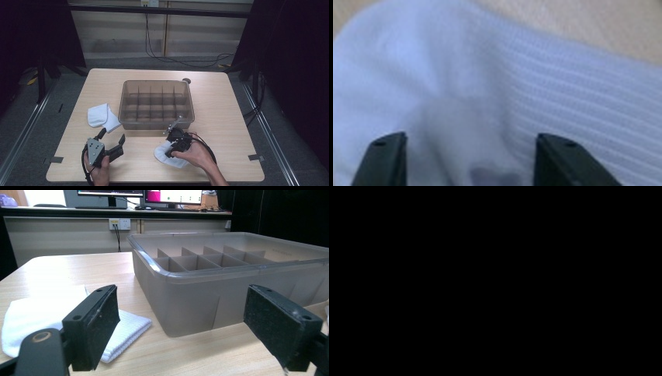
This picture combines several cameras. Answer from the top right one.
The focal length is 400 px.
Give me the range from the camera to the ribbed sock at (615, 95).
12 centimeters

Looking at this photo, what's the depth of pixel (604, 72)?
12 centimeters

Could you estimate how far pixel (604, 108) is from the camera?
12 centimeters

How far away does pixel (522, 101) sit from the point where this was shot?
12 centimeters

What depth would a depth sensor at the camera report for pixel (476, 10)?
13 centimeters

